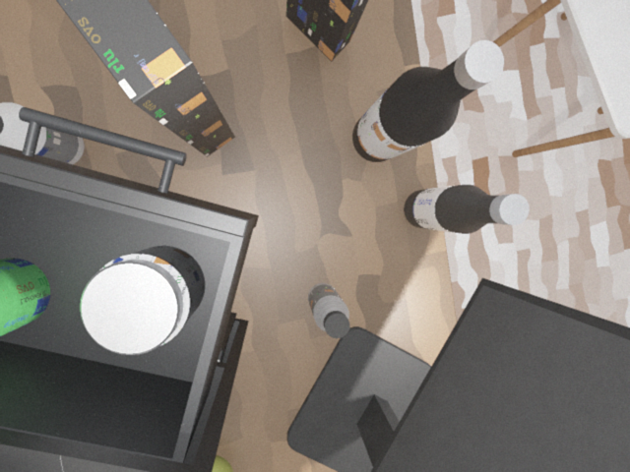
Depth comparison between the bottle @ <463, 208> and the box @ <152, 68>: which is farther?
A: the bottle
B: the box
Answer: A
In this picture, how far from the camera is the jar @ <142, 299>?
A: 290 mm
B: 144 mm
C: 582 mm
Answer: A
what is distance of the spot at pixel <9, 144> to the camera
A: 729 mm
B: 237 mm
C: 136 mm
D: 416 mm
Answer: D
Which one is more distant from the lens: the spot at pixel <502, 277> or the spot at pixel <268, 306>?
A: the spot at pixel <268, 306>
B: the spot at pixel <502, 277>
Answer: B
